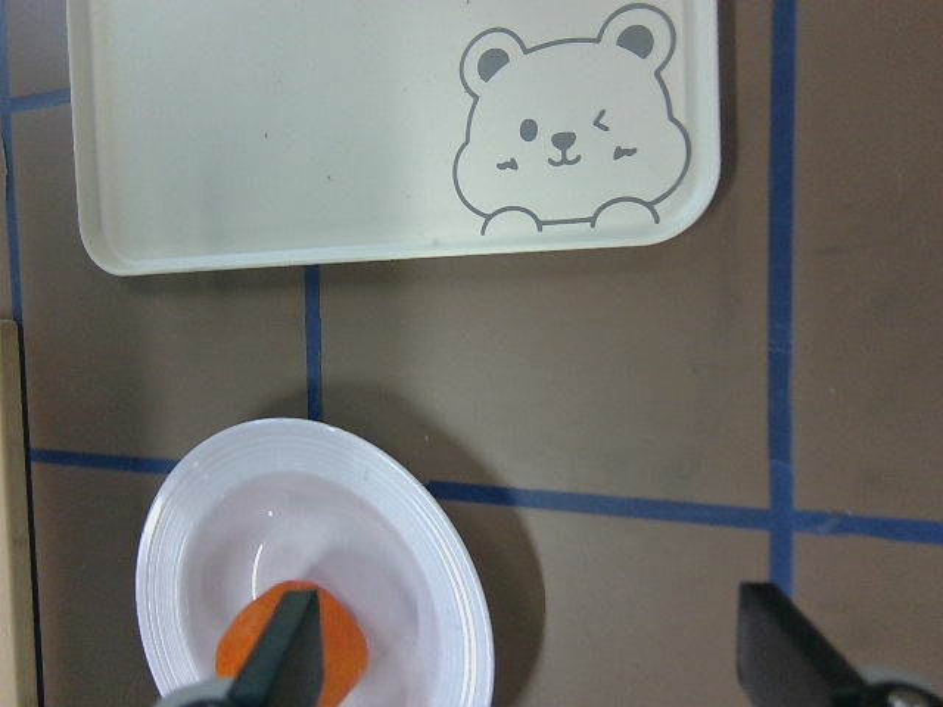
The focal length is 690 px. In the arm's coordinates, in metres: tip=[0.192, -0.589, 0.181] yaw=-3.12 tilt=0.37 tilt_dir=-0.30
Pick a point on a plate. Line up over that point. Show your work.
Plate: at (280, 500)
Where the gripper would land: (632, 472)
Gap right in the picture ≈ -0.190 m
Gap up in the picture ≈ -0.021 m
Picture right, in the arm's axes = (cos(yaw), sin(yaw)) = (cos(-3.12), sin(-3.12)) = (-1.000, -0.022)
Picture up, in the arm's axes = (-sin(yaw), cos(yaw)) = (0.022, -1.000)
Move = gap right × picture right + gap up × picture up = -0.190 × (-1.000, -0.022) + (-0.021) × (0.022, -1.000) = (0.190, 0.025) m
Target = tip + move = (0.192, -0.589) + (0.190, 0.025) = (0.382, -0.564) m
Distance to move = √(0.190² + 0.025²) = 0.192 m
Lined up before the move (within 0.02 m)? 0.192 ≥ 0.02, so no
